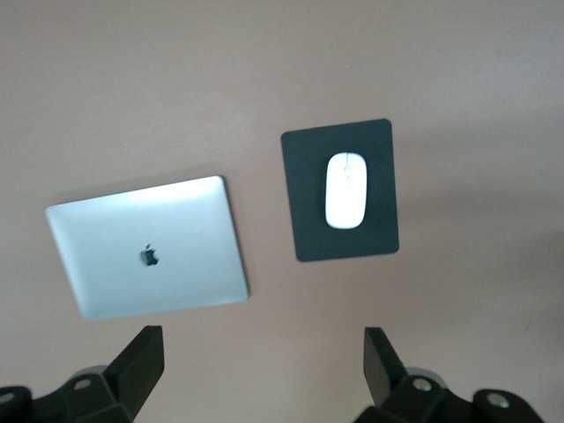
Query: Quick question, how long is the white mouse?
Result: Maybe 4.4 inches.
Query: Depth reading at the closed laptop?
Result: About 22.3 inches from the camera.
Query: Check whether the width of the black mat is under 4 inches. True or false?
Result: False.
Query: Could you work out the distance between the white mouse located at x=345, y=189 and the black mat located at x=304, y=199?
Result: The distance is about 2.7 inches.
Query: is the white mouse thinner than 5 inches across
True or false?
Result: True.
